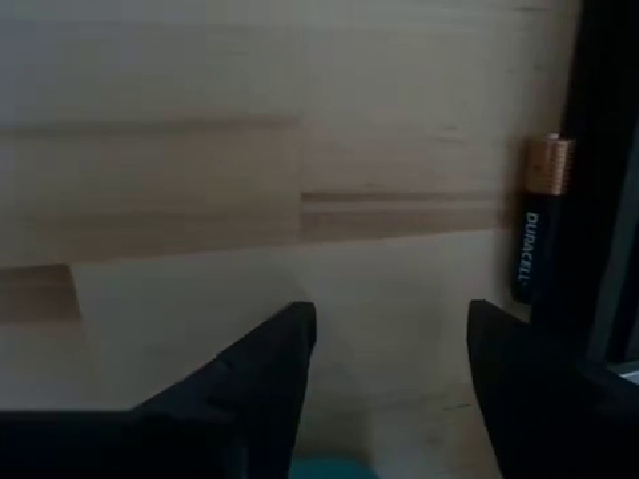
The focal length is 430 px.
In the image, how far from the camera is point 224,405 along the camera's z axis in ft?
0.191

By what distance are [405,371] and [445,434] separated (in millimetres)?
28

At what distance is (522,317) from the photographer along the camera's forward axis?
0.381 ft

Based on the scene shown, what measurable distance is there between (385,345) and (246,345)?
46mm

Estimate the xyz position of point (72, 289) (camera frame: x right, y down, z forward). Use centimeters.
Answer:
(-5.2, 1.0, 9.2)

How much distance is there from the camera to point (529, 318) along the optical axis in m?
0.116

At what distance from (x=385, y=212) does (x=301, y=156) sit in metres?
0.023

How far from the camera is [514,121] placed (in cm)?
9.9

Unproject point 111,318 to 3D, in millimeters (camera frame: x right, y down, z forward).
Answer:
(-45, 17, 96)

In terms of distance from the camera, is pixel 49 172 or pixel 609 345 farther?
pixel 609 345

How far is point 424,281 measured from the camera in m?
0.108

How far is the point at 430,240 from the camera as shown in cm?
10.5

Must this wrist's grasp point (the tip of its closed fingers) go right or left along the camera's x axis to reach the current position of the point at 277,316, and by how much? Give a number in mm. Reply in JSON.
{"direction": "left", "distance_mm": 24}

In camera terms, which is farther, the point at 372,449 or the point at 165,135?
the point at 372,449

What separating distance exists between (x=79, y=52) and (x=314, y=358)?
82mm

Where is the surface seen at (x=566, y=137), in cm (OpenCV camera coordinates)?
(5.9, -2.4, 10.1)

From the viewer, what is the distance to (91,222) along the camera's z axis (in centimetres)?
8.9

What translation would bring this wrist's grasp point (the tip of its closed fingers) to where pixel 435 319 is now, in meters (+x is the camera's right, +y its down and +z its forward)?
(0.015, 0.002, 0.004)

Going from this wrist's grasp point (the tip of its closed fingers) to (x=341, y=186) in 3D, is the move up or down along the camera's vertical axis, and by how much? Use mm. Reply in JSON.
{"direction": "up", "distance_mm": 31}

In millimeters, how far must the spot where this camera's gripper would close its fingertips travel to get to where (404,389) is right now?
25

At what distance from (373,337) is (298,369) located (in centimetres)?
3.0

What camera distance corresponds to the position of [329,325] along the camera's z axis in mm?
107

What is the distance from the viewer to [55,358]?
96mm

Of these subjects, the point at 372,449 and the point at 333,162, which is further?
the point at 372,449

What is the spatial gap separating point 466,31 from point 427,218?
0.042 m
